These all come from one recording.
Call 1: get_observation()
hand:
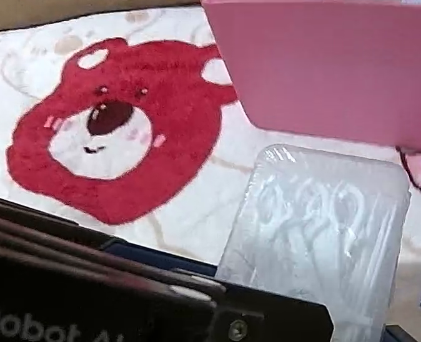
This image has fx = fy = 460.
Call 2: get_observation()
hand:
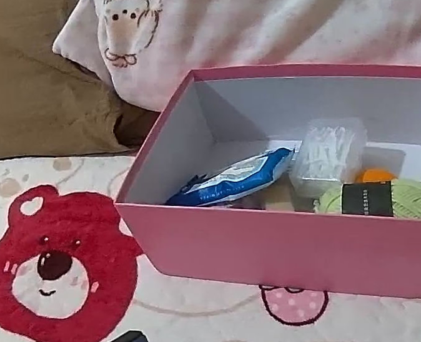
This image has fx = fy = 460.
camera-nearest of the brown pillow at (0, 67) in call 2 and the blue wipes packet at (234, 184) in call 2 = blue wipes packet
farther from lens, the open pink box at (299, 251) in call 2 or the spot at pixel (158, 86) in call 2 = spot at pixel (158, 86) in call 2
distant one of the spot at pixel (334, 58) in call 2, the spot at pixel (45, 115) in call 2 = spot at pixel (45, 115) in call 2
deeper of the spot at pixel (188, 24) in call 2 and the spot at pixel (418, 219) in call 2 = spot at pixel (188, 24) in call 2
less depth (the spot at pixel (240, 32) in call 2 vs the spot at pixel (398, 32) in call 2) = spot at pixel (398, 32) in call 2
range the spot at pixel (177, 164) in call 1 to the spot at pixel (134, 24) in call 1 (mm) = 247
